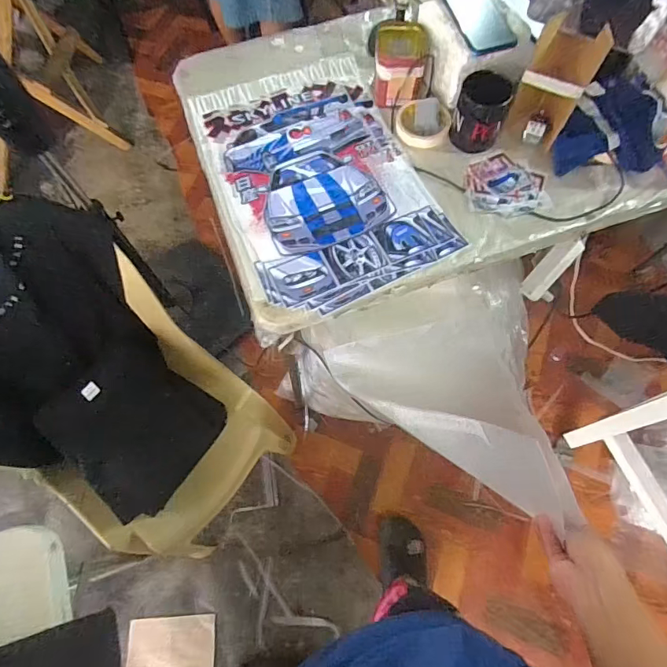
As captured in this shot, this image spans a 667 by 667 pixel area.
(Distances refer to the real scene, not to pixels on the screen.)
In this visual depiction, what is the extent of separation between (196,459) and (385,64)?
0.820 meters

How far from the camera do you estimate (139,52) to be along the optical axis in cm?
212.4

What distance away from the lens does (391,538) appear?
49.35 inches

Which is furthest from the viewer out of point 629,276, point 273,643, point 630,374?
point 629,276

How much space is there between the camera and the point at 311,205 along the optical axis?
76.4 centimetres

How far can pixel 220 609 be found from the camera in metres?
1.251

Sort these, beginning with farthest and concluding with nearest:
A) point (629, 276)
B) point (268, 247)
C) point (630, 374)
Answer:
point (629, 276) > point (630, 374) > point (268, 247)

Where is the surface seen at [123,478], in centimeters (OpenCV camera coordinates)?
(-40.2, 27.7, 86.8)

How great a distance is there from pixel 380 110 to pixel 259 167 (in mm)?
254

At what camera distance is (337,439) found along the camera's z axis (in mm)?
1411

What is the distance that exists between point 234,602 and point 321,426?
1.763 feet

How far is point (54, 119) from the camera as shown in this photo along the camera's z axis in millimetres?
1948

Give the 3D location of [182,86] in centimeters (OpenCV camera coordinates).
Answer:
(-30.2, -49.3, 90.6)

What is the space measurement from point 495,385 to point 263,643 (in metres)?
0.988

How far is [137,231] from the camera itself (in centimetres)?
170.8

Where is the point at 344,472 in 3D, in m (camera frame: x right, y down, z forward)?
(0.032, 0.424, 1.387)

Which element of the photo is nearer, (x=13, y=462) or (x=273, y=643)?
(x=13, y=462)

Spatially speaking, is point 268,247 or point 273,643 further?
point 273,643

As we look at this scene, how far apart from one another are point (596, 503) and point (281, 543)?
3.068ft

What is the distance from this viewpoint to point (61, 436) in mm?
864

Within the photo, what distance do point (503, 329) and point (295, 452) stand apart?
2.408ft

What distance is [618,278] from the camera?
172.5 centimetres

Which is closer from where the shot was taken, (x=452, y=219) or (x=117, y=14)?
(x=452, y=219)
